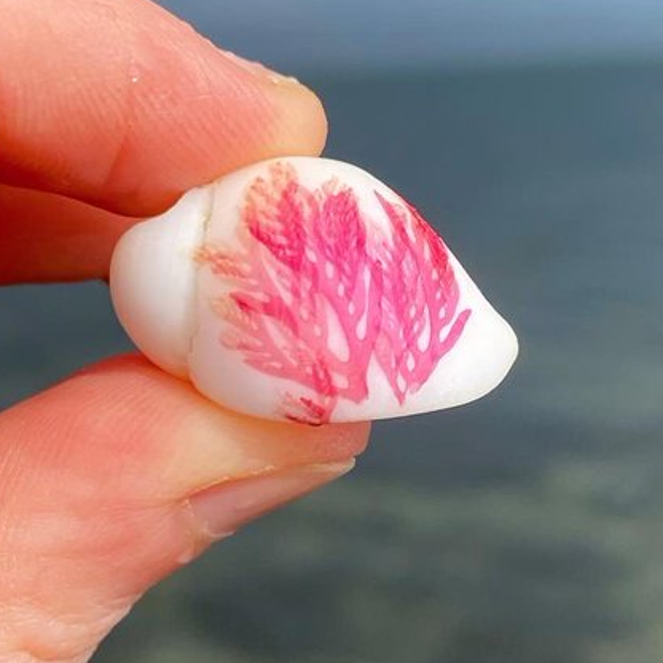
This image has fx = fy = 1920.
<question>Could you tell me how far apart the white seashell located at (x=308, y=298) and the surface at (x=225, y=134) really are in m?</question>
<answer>0.016</answer>
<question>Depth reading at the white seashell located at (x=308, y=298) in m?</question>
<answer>0.124</answer>
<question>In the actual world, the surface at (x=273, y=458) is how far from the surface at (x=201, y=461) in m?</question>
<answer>0.005</answer>
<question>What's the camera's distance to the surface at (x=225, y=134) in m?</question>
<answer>0.134</answer>
